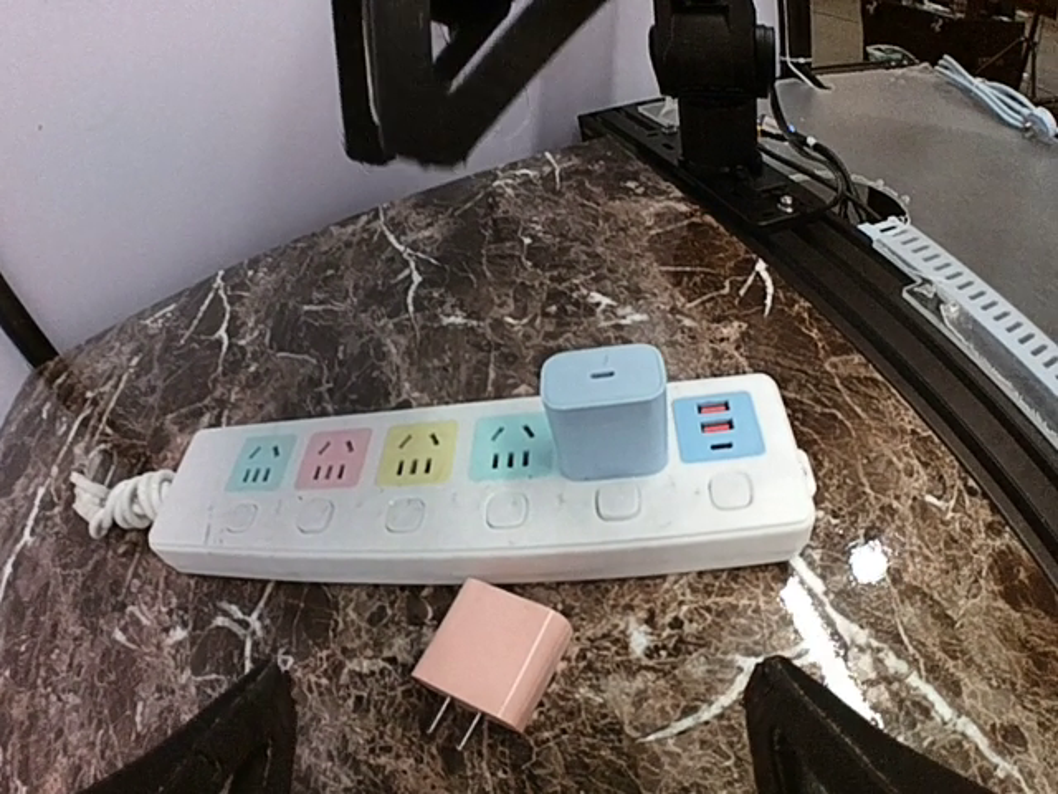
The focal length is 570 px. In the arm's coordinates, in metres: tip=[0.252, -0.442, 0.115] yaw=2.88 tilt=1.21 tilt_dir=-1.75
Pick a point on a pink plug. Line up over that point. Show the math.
Pink plug: pixel (493, 654)
Going straight down, the gripper lands at: (591, 769)
Error right in the picture ≈ -0.028 m
Error up in the picture ≈ 0.038 m
Picture right, in the arm's axes = (cos(yaw), sin(yaw)) = (cos(2.88), sin(2.88)) = (-0.966, 0.259)
Picture up, in the arm's axes = (-sin(yaw), cos(yaw)) = (-0.259, -0.966)
Move = error right · picture right + error up · picture up = -0.028 · (-0.966, 0.259) + 0.038 · (-0.259, -0.966) = (0.017, -0.044) m
Target = tip + move = (0.252, -0.442) + (0.017, -0.044) = (0.269, -0.486) m
Distance to move = √(0.017² + (-0.044)²) = 0.047 m
Already lined up (within 0.02 m)? 0.047 ≥ 0.02, so no
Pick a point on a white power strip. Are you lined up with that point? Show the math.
White power strip: pixel (390, 497)
Going straight down, the gripper lands at: (591, 769)
Error right in the picture ≈ -0.072 m
Error up in the picture ≈ 0.106 m
Picture right, in the arm's axes = (cos(yaw), sin(yaw)) = (cos(2.88), sin(2.88)) = (-0.966, 0.259)
Picture up, in the arm's axes = (-sin(yaw), cos(yaw)) = (-0.259, -0.966)
Move = error right · picture right + error up · picture up = -0.072 · (-0.966, 0.259) + 0.106 · (-0.259, -0.966) = (0.042, -0.121) m
Target = tip + move = (0.252, -0.442) + (0.042, -0.121) = (0.294, -0.563) m
Distance to move = √(0.042² + (-0.121)²) = 0.128 m
Lined up (within 0.02 m)? 0.128 ≥ 0.02, so no
